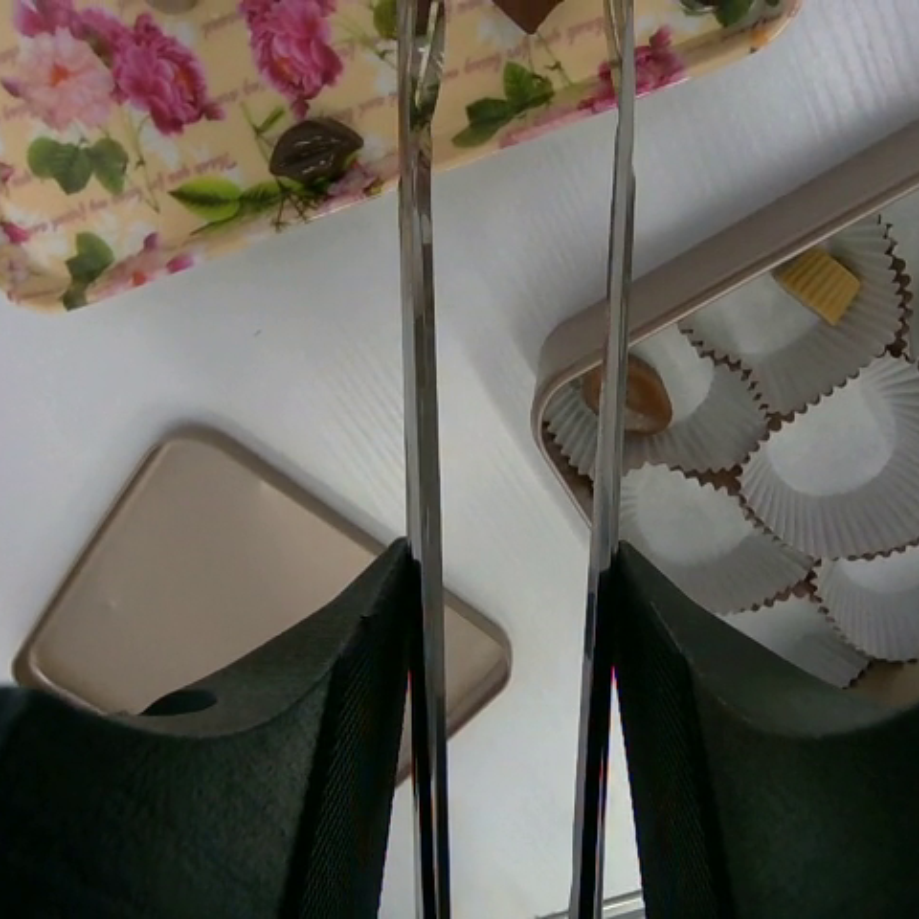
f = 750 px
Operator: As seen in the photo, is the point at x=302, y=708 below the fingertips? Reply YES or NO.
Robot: YES.
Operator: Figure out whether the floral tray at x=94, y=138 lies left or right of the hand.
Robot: Left, as far as I can tell.
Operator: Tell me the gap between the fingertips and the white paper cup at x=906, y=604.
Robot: Roughly 23 centimeters.
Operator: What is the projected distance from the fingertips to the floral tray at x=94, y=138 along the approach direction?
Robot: That'd be 17 centimeters.
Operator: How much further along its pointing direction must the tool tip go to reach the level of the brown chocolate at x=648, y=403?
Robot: Close to 11 centimeters.
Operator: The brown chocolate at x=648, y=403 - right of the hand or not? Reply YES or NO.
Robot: YES
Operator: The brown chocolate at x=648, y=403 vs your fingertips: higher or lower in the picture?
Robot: In the picture, the brown chocolate at x=648, y=403 appears higher than the fingertips.
